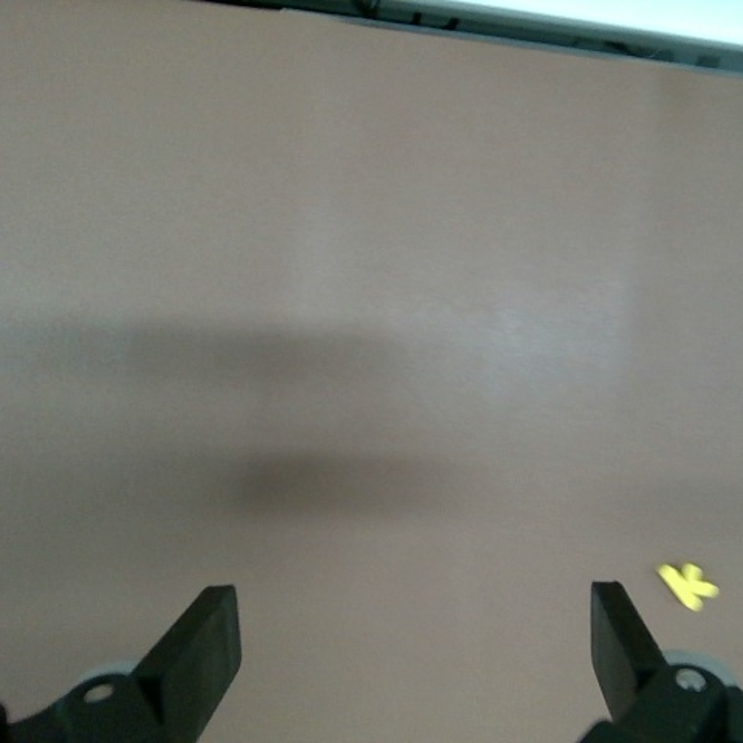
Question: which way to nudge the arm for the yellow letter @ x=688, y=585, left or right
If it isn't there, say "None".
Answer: right

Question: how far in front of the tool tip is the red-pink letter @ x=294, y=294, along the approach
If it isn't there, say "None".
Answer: None

